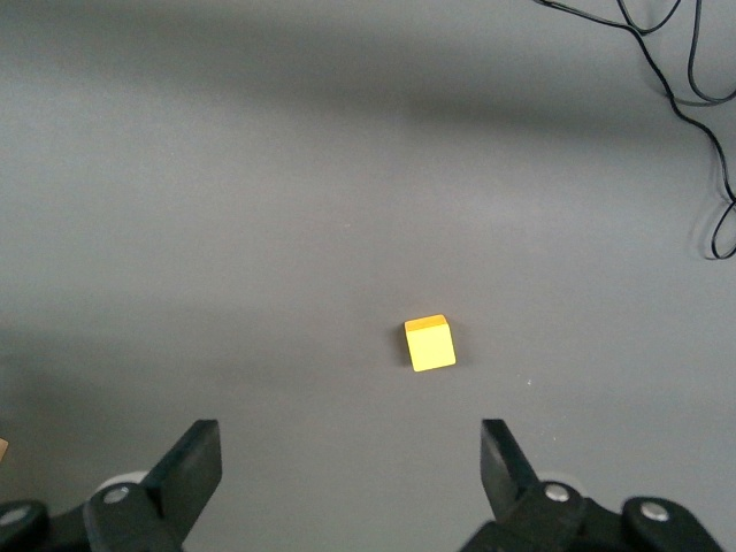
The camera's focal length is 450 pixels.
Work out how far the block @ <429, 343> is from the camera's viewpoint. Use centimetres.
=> Roughly 51.7 cm from the viewpoint.
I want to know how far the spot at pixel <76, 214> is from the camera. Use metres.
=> Maybe 0.549 m.
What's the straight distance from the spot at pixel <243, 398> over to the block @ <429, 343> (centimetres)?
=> The distance is about 25.9 cm.
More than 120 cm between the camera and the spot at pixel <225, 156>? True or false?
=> false
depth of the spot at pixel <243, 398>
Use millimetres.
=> Approximately 584 mm.
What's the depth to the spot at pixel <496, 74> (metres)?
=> It's about 0.518 m away.
